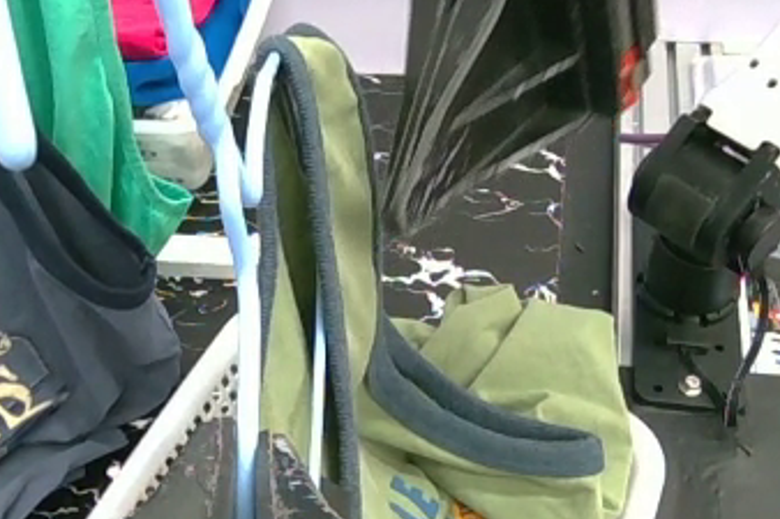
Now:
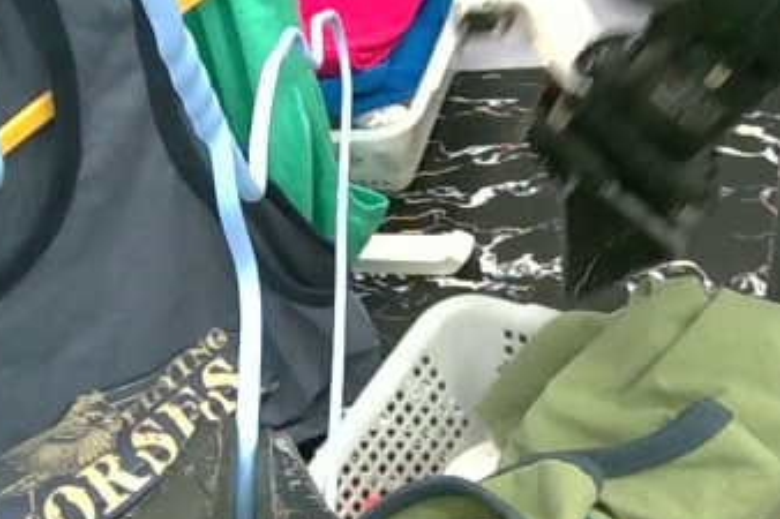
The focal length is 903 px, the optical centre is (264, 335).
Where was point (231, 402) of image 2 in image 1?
[15, 416]
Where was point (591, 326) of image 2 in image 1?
[417, 335]
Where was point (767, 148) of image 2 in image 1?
[550, 165]
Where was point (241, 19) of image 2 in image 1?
out of view
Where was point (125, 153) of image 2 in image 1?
out of view
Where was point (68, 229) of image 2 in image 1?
out of view
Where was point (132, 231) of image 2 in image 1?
out of view
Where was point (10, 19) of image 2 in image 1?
out of view
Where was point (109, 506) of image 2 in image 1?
out of view
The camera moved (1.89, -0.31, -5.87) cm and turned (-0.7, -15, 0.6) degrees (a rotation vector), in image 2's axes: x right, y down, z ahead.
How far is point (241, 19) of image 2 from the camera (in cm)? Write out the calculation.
Match in image 1: out of view, so can't triangulate
Depth: about 50.9 cm
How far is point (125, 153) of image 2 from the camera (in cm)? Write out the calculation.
Match in image 1: out of view, so can't triangulate
Depth: about 50.3 cm
